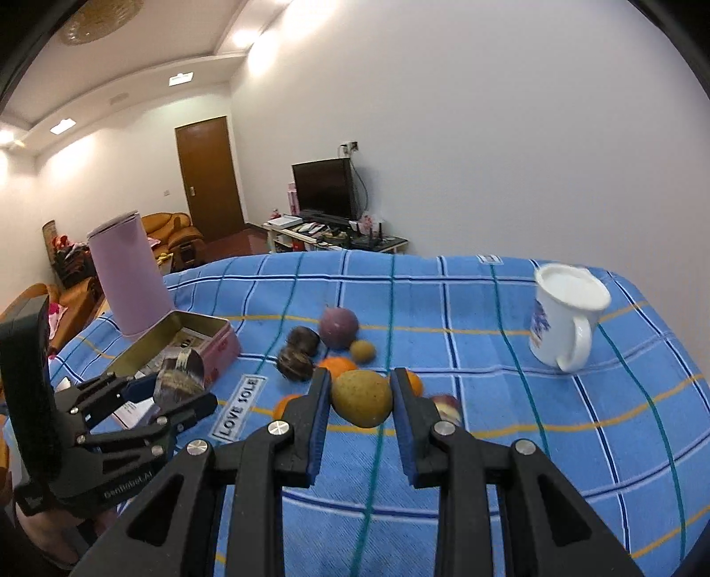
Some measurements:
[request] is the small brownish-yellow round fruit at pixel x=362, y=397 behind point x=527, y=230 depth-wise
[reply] no
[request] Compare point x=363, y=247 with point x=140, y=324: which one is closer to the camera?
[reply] Pretty sure it's point x=140, y=324.
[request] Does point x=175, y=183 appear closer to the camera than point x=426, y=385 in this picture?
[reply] no
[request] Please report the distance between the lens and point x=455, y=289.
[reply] Depth: 14.5 in.
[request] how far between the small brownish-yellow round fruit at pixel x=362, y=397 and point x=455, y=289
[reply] About 11.9 in, straight-line.
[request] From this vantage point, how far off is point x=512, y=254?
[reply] Point x=512, y=254 sits about 45.3 in away.
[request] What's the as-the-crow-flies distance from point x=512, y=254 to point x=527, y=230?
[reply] Roughly 6.1 in in a straight line.
